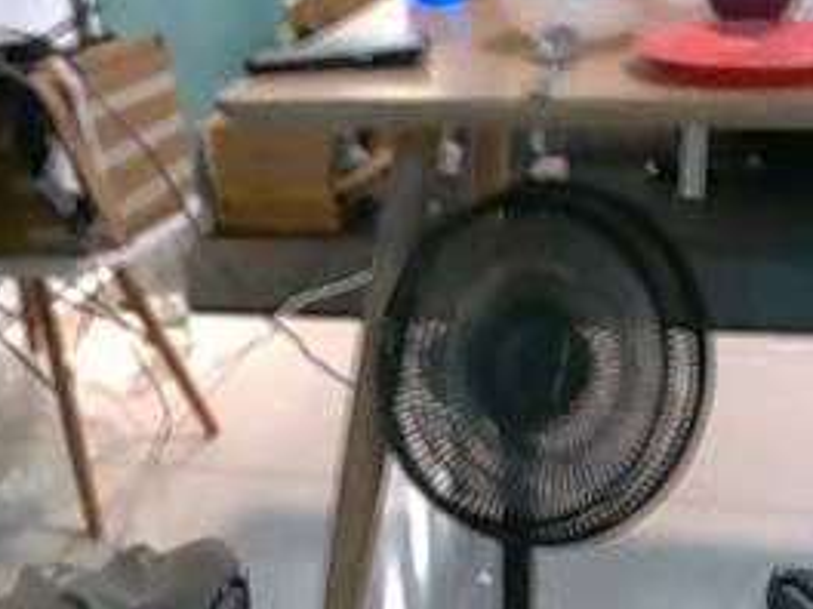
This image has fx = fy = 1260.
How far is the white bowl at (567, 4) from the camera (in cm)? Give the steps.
Physical span ≈ 14.2 cm
Edge pixels: (497, 4), (663, 4)
Apparent span = 663 − 497 = 166 px
Depth = focal length × physical span ÷ apparent span = 1260 × 14.2 ÷ 166 = 107.8 cm
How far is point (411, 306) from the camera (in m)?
1.013
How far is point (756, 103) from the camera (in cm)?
84.4
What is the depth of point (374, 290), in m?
1.051
